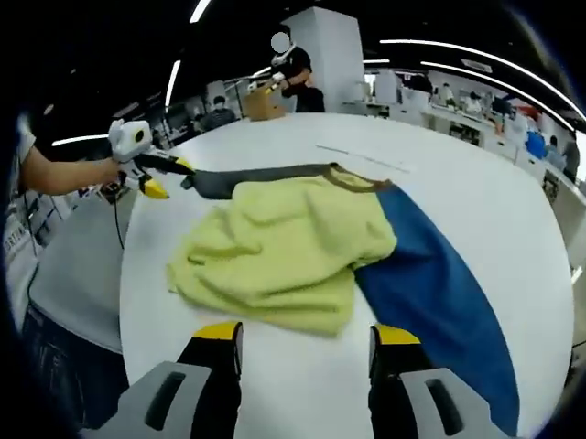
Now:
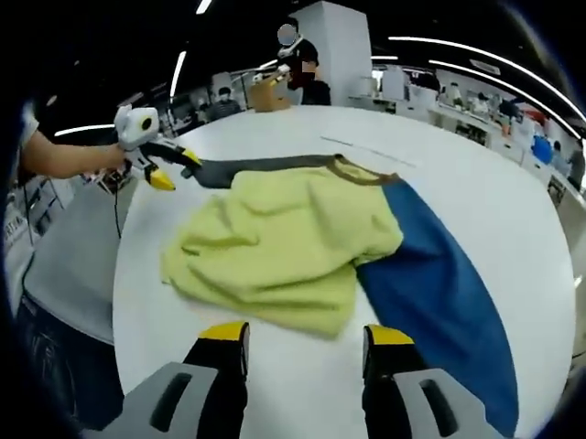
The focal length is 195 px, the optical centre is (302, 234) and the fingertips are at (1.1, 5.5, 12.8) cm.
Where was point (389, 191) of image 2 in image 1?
[383, 197]
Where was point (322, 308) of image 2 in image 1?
[323, 310]
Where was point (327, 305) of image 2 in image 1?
[328, 308]
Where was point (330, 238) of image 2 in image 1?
[328, 244]
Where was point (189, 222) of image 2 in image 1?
[193, 233]
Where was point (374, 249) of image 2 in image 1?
[370, 253]
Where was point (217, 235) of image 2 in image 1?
[221, 245]
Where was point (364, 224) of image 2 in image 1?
[360, 230]
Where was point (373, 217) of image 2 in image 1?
[368, 224]
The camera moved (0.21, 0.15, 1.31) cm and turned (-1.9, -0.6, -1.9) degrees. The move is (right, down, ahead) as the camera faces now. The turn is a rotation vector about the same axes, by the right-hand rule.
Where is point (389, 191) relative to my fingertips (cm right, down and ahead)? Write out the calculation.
In image 1: (383, 197)
Lens distortion: small
Without the rotation = (383, 197) rotated by (1.9, 0.6, 1.9) degrees = (387, 193)
Shift in x = 387 - 389 = -2 px, too small to triangulate
Estimated depth ≈ 25.7 cm
Right of the camera ≈ 12.6 cm
Down from the camera ≈ -6.2 cm
Offset = (right, down, depth) - fingertips = (12.6, -6.2, 25.7) - (1.1, 5.5, 12.8) = (11.5, -11.7, 12.9) cm
Between the fingers? no
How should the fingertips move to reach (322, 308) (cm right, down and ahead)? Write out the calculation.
In image 1: (323, 310)
Lens distortion: small
Without the rotation = (323, 310) rotated by (1.9, 0.6, 1.9) degrees = (322, 303)
Shift in y = 303 - 308 = -5 px, too small to triangulate
Estimated depth ≈ 14.8 cm
Right of the camera ≈ 1.6 cm
Down from the camera ≈ 6.0 cm
Offset = (right, down, depth) - fingertips = (1.6, 6.0, 14.8) - (1.1, 5.5, 12.8) = (0.5, 0.5, 2.0) cm
Between the fingers? no
